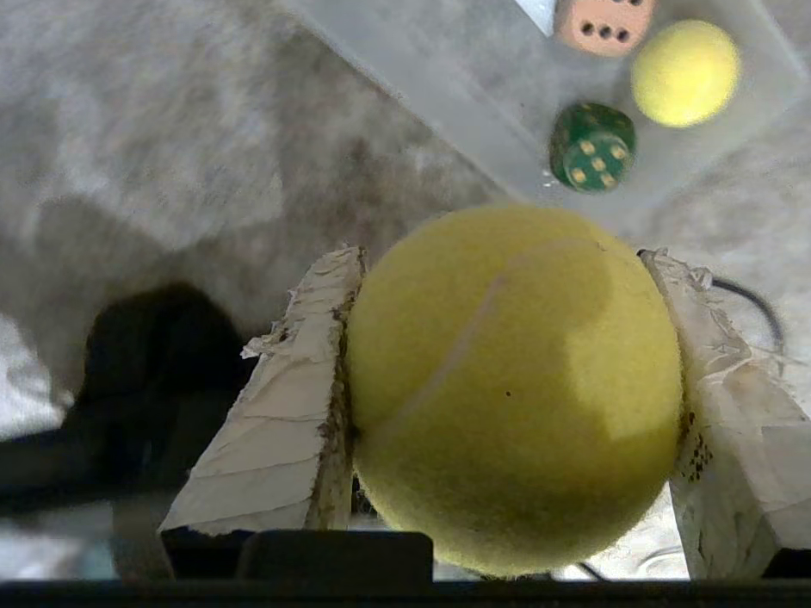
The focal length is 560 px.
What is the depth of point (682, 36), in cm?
35.3
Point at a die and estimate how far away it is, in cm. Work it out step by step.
Location: (603, 15)
Opposite edges: (555, 22), (650, 22)
Span in the image = 650 − 555 = 95 px
Real span ≈ 5.8 cm
Depth = focal length × real span / span in the image = 560 × 5.8 / 95 = 34.2 cm
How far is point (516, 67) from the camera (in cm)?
40.7
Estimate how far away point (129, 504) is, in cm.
31.2
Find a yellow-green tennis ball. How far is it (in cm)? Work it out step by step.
Location: (688, 59)
Opposite edges: (660, 32), (711, 117)
Span in the image = √((711 − 660)² + (117 − 32)²) = 99 px
Real span ≈ 6.5 cm
Depth = focal length × real span / span in the image = 560 × 6.5 / 99 = 36.8 cm
